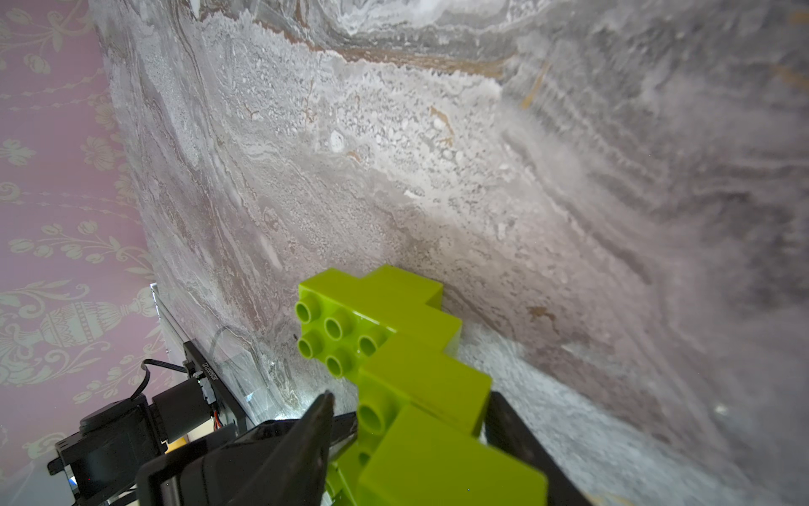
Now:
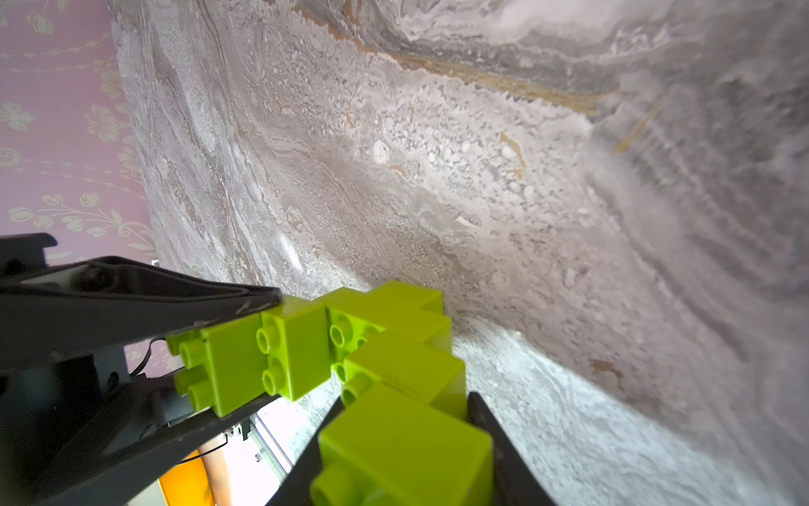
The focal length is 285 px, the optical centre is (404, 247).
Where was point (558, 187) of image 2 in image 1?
[481, 148]
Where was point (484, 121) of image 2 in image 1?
[417, 98]
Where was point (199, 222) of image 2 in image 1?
[189, 236]
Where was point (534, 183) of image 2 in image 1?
[462, 148]
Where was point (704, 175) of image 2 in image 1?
[592, 117]
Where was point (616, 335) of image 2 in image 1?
[545, 280]
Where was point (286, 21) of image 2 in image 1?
[249, 34]
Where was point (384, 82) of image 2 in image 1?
[334, 76]
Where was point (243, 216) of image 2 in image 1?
[227, 224]
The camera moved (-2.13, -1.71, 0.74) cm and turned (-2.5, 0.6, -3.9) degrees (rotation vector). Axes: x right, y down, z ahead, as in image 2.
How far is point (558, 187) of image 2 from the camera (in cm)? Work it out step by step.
Match in image 1: (481, 148)
Lens distortion: small
Corrected for the turn = (481, 148) rotated by (2.5, -0.6, 3.9) degrees = (486, 140)
Parallax in x = 486 − 558 = -72 px
Pixels from centre = 486 − 404 = 82 px
Depth = (focal length × move right − pixels from centre × move ahead) / parallax = (285 × (-2.13) − 82 × 0.74) / (-72) = (-607.05 − 60.68) / (-72) = -667.73 / (-72) = 9.3 cm
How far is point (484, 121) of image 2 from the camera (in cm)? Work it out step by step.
Match in image 1: (417, 98)
Lens distortion: small, but non-square pixels can throw off triangulation
Depth ≈ 10.3 cm
